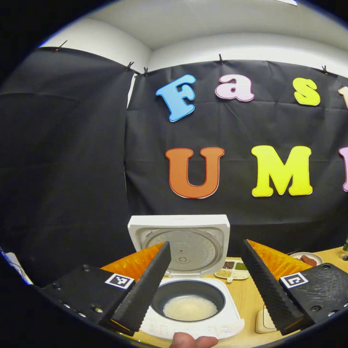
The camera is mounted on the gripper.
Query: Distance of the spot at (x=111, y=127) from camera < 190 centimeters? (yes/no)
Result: yes
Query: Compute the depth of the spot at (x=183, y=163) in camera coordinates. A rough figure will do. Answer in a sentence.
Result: The spot at (x=183, y=163) lies at roughly 81 centimeters from the camera.
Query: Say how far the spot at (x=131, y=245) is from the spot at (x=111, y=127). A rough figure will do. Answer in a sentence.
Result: The direct distance between the spot at (x=131, y=245) and the spot at (x=111, y=127) works out to 78 centimeters.
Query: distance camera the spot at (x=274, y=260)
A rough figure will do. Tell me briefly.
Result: The scene depth at the spot at (x=274, y=260) is 8 centimeters.
